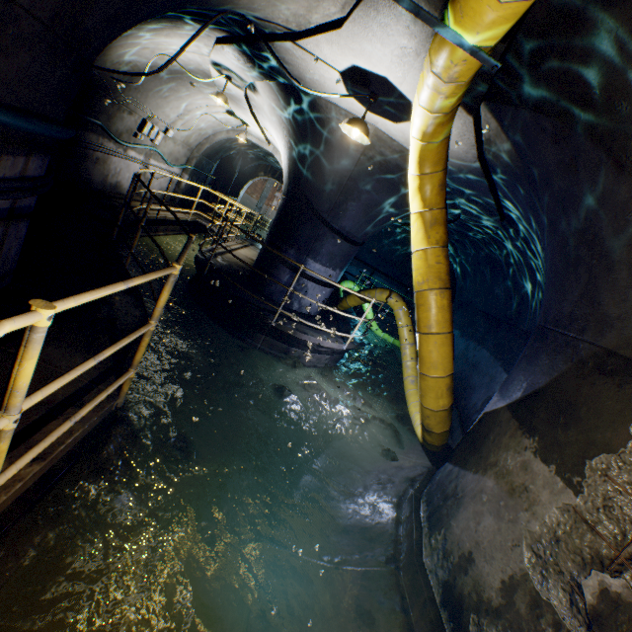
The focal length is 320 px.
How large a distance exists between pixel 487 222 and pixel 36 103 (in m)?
7.04

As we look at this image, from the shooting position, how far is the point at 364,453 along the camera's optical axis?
17.3ft

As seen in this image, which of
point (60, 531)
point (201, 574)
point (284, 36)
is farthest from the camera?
point (284, 36)

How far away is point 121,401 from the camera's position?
2.65 m

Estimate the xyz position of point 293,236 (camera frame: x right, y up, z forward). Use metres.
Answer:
(-0.51, 1.83, 7.29)

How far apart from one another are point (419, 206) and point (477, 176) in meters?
1.72

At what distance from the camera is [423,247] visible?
372 cm

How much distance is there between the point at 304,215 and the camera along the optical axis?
23.3ft

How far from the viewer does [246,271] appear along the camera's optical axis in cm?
886

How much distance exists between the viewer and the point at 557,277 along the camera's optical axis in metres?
3.20

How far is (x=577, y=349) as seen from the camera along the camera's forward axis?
2.58 metres

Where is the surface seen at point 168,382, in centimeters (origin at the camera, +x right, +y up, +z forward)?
(-217, -98, 464)

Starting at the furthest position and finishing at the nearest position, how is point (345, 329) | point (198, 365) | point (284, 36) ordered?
1. point (345, 329)
2. point (198, 365)
3. point (284, 36)

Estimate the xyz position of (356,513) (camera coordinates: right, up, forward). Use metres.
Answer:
(0.50, -2.40, 3.83)

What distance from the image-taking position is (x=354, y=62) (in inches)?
140

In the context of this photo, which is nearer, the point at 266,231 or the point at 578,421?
the point at 578,421

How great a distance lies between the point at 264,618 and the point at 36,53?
4.39m

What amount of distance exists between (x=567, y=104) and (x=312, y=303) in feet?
19.8

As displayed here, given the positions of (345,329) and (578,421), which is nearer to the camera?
(578,421)

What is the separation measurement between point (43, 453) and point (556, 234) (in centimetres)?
461

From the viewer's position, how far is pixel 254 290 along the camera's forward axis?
7.49m

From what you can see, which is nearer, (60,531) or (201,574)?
(60,531)

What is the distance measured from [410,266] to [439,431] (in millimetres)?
12407
